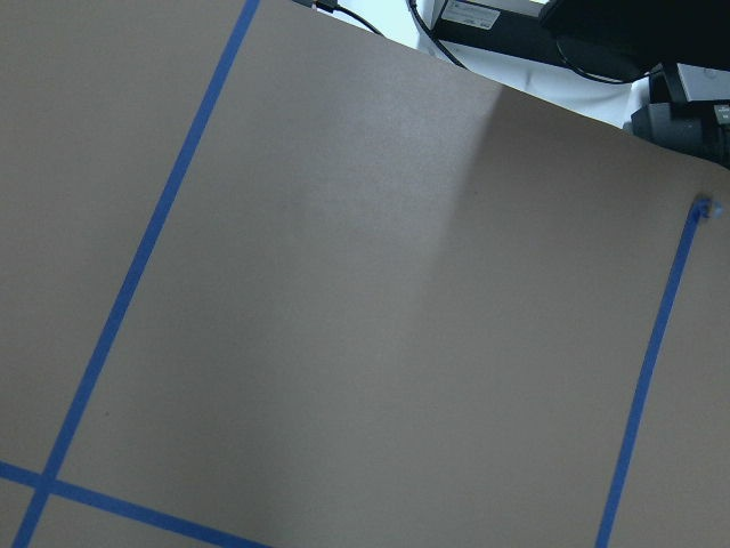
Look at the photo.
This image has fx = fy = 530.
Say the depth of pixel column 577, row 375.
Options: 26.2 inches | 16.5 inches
16.5 inches
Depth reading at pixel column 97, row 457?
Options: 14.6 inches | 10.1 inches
14.6 inches
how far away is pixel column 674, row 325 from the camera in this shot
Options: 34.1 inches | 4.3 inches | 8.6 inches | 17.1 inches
17.1 inches
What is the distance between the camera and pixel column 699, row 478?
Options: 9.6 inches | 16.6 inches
16.6 inches
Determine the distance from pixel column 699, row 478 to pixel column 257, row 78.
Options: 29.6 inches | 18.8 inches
18.8 inches
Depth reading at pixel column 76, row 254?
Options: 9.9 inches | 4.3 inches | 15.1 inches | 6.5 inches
15.1 inches
